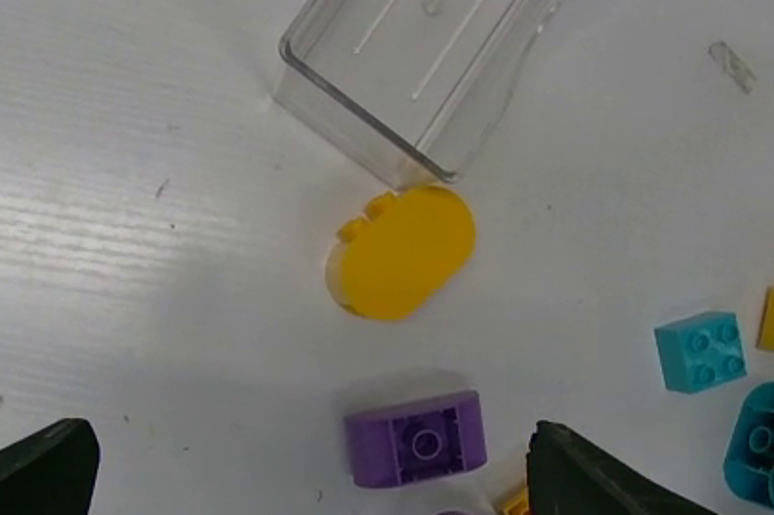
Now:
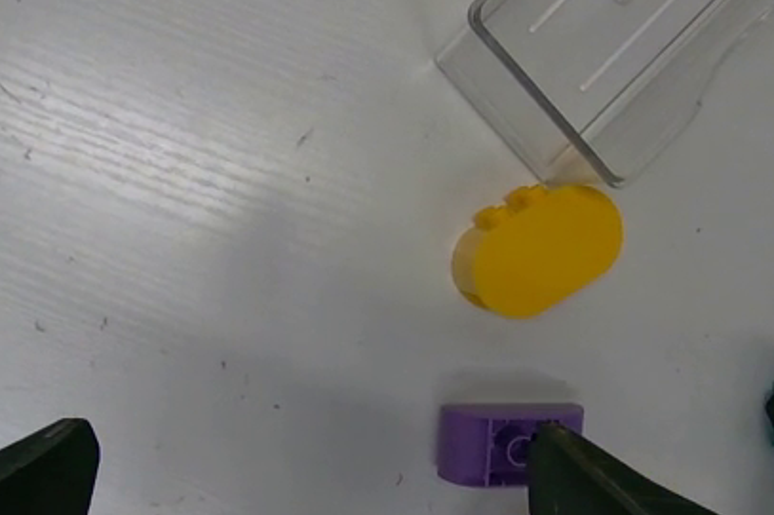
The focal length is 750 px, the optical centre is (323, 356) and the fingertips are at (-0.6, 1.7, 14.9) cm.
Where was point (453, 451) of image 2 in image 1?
[363, 457]
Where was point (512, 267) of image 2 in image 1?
[378, 272]
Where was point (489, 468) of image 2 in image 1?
[399, 467]
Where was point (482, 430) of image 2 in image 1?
[384, 432]
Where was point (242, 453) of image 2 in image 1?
[163, 500]
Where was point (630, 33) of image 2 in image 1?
[446, 40]
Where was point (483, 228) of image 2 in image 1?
[346, 241]
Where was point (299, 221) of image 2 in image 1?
[171, 267]
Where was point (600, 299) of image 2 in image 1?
[472, 287]
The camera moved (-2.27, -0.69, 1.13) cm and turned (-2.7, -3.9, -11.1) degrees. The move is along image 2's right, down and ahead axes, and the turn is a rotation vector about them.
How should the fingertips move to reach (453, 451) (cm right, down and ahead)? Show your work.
Same point in image 1: (363, 457)
Lens distortion: small
With the camera's turn undone = (363, 457) rotated by (2.7, 3.9, 11.1) degrees = (397, 433)
Parallax in x = 397 - 453 = -56 px
Pixels from centre = 397 - 323 = 74 px
Depth = (focal length · move right - pixels from centre · move ahead) / parallax = (750 · (-2.27) - 74 · 1.13) / (-56) = (-1702.5 - 83.62) / (-56) = -1786.12 / (-56) = 31.9 cm
Right of the camera = (x - centre x) · depth / focal length = (453 - 323) · 31.9 / 750 = 5.5 cm
Down from the camera = (y - centre y) · depth / focal length = (451 - 356) · 31.9 / 750 = 4.0 cm
Offset = (right, down, depth) - fingertips = (5.5, 4.0, 31.9) - (-0.6, 1.7, 14.9) = (6.1, 2.3, 17.0) cm
Between the fingers? no
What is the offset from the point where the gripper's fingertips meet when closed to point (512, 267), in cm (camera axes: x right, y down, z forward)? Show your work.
Same point in image 1: (378, 272)
Lens distortion: small
With the camera's turn undone = (378, 272) rotated by (2.7, 3.9, 11.1) degrees = (449, 253)
Parallax in x = 449 - 512 = -63 px
Pixels from centre = 449 - 323 = 126 px
Depth = (focal length · move right - pixels from centre · move ahead) / parallax = (750 · (-2.27) - 126 · 1.13) / (-63) = (-1702.5 - 142.38) / (-63) = -1844.88 / (-63) = 29.3 cm
Right of the camera = (x - centre x) · depth / focal length = (512 - 323) · 29.3 / 750 = 7.4 cm
Down from the camera = (y - centre y) · depth / focal length = (267 - 356) · 29.3 / 750 = -3.5 cm
Offset = (right, down, depth) - fingertips = (7.4, -3.5, 29.3) - (-0.6, 1.7, 14.9) = (8.0, -5.2, 14.4) cm
Between the fingers? no
